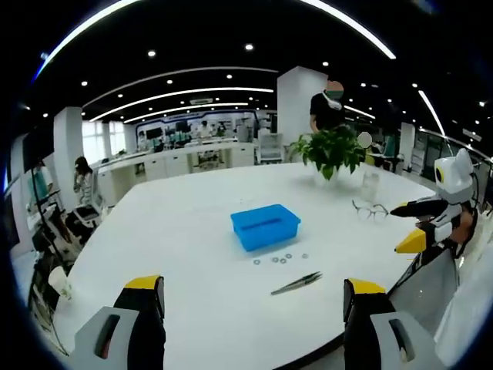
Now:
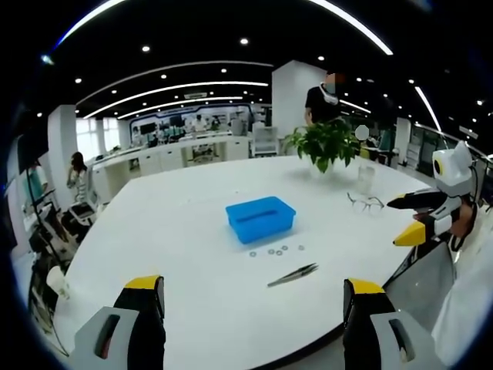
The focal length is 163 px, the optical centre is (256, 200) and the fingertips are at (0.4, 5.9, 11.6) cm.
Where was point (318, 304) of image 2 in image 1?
[321, 311]
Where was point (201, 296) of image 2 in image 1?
[204, 301]
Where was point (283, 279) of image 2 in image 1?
[286, 288]
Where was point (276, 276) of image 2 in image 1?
[279, 284]
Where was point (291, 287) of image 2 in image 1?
[295, 295]
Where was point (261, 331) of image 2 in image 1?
[263, 337]
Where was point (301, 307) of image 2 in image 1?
[304, 315]
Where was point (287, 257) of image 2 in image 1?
[291, 265]
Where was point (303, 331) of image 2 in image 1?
[306, 338]
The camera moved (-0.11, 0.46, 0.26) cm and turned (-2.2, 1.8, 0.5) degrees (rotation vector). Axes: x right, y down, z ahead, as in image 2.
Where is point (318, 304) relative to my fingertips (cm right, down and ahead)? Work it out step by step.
Same point in image 1: (321, 311)
Lens distortion: too large to triangulate
Estimated depth ≈ 24.3 cm
Right of the camera ≈ 11.6 cm
Down from the camera ≈ 19.3 cm
From the fingertips = (right, down, depth) - fingertips = (11.6, 19.3, 24.3) - (0.4, 5.9, 11.6) = (11.2, 13.4, 12.7) cm
Between the fingers? no
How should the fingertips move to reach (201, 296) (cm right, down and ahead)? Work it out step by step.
Same point in image 1: (204, 301)
Lens distortion: too large to triangulate
Estimated depth ≈ 26.3 cm
Right of the camera ≈ -10.6 cm
Down from the camera ≈ 18.5 cm
From the fingertips = (right, down, depth) - fingertips = (-10.6, 18.5, 26.3) - (0.4, 5.9, 11.6) = (-11.0, 12.6, 14.7) cm
Between the fingers? no
